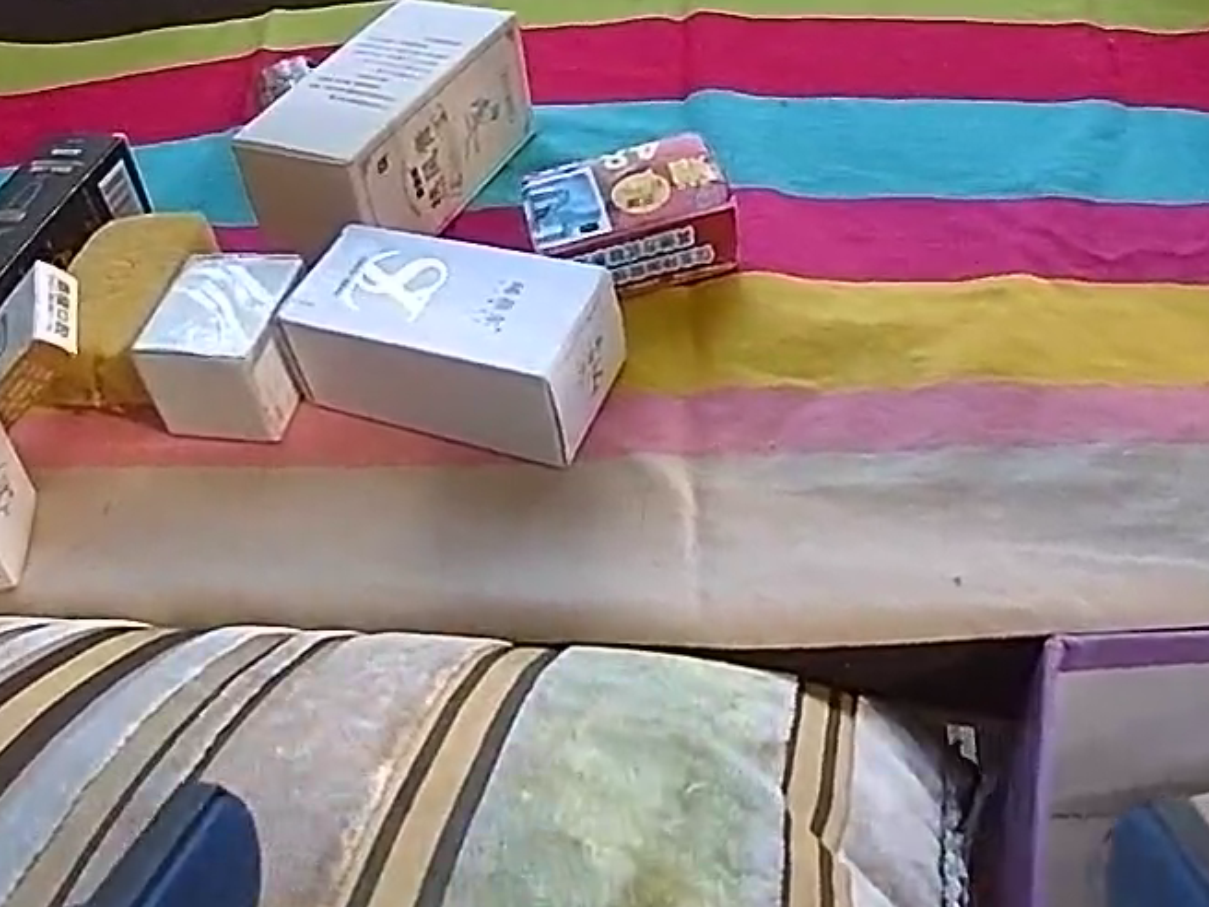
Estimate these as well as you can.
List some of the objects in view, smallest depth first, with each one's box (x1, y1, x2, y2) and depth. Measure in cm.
- white cardboard box: [280, 227, 625, 465], 27.5 cm
- white cardboard box: [129, 254, 302, 441], 28.5 cm
- red small box: [522, 133, 739, 295], 31.5 cm
- yellow sponge: [66, 212, 216, 418], 31.6 cm

